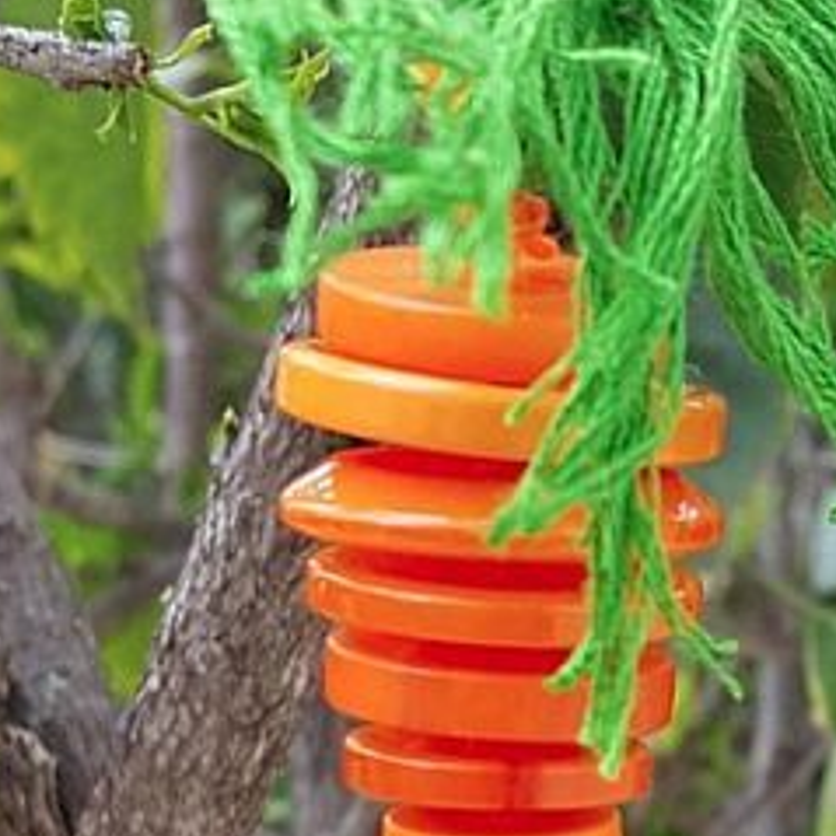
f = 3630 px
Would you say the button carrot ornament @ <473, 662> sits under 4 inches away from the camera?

no

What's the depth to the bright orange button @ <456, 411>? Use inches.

approx. 8.9 inches

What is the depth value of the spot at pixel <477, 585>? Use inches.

approx. 9.1 inches

